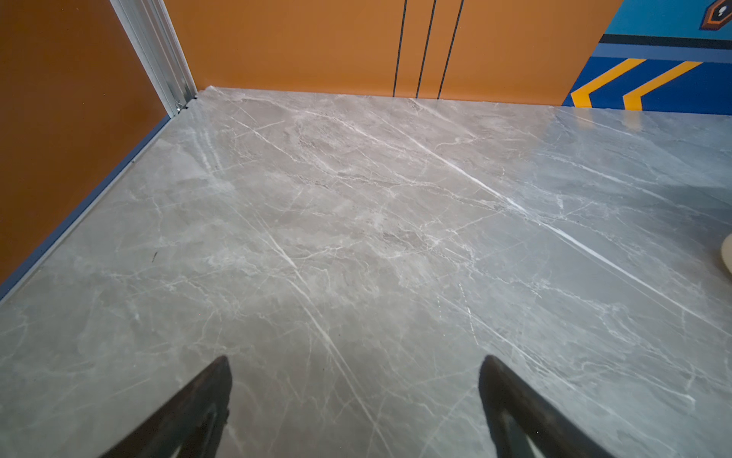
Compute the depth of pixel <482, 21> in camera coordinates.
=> Somewhere near 14.1 in.
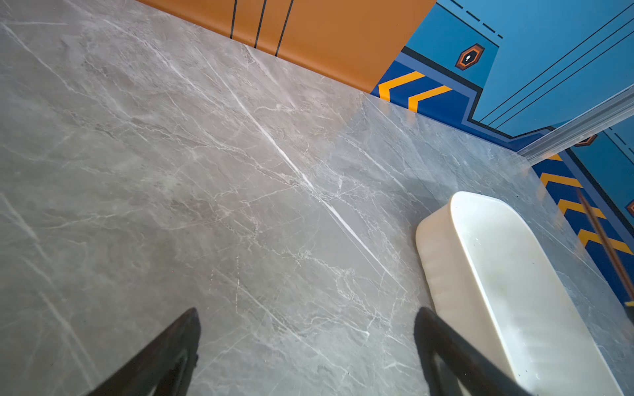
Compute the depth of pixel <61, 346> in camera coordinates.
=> Somewhere near 5.1 in.
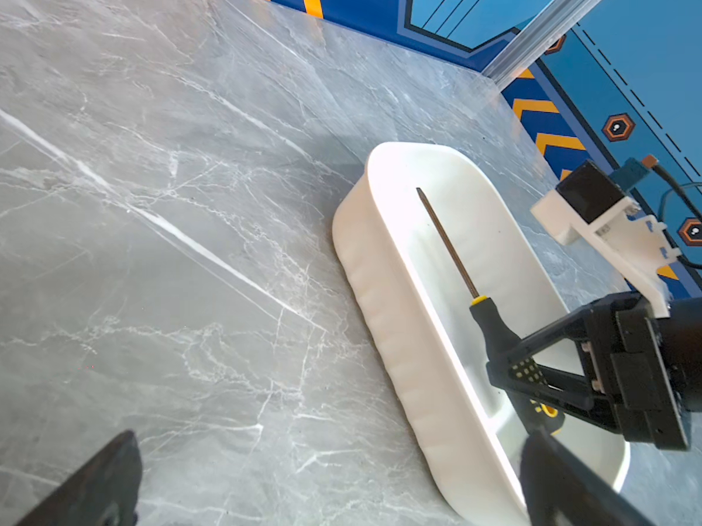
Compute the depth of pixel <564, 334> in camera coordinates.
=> Somewhere near 10.0 in.
